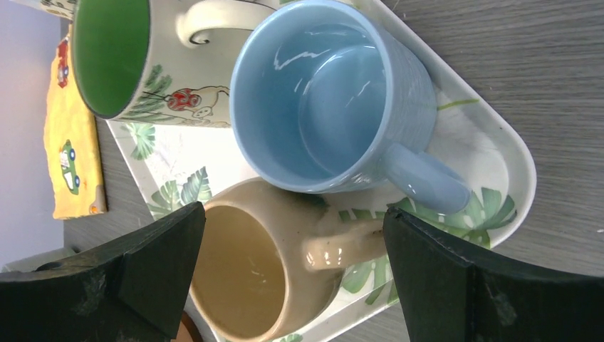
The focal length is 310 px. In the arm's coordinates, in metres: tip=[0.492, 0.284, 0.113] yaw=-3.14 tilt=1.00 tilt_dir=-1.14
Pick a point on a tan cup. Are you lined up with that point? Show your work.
Tan cup: at (280, 249)
Spot straight below the gripper: (361, 199)
Gap right in the picture ≈ -0.006 m
Gap up in the picture ≈ -0.019 m
Picture right, in the arm's axes = (cos(yaw), sin(yaw)) = (cos(-3.14), sin(-3.14)) = (-1.000, -0.002)
Picture up, in the arm's axes = (-sin(yaw), cos(yaw)) = (0.002, -1.000)
Move = gap right × picture right + gap up × picture up = -0.006 × (-1.000, -0.002) + (-0.019) × (0.002, -1.000) = (0.006, 0.019) m
Target = tip + move = (0.492, 0.284) + (0.006, 0.019) = (0.498, 0.303) m
Length of the move = √(0.006² + 0.019²) = 0.01992 m
Lined up (within 0.02 m)? 0.01992 < 0.02, so yes
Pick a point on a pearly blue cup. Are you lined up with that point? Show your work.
Pearly blue cup: at (334, 100)
Spot straight below the gripper: (361, 199)
Gap right in the picture ≈ -0.014 m
Gap up in the picture ≈ 0.071 m
Picture right, in the arm's axes = (cos(yaw), sin(yaw)) = (cos(-3.14), sin(-3.14)) = (-1.000, -0.002)
Picture up, in the arm's axes = (-sin(yaw), cos(yaw)) = (0.002, -1.000)
Move = gap right × picture right + gap up × picture up = -0.014 × (-1.000, -0.002) + 0.071 × (0.002, -1.000) = (0.014, -0.071) m
Target = tip + move = (0.492, 0.284) + (0.014, -0.071) = (0.506, 0.213) m
Length of the move = √(0.014² + (-0.071)²) = 0.072 m
Lined up (within 0.02 m)? 0.072 ≥ 0.02, so no
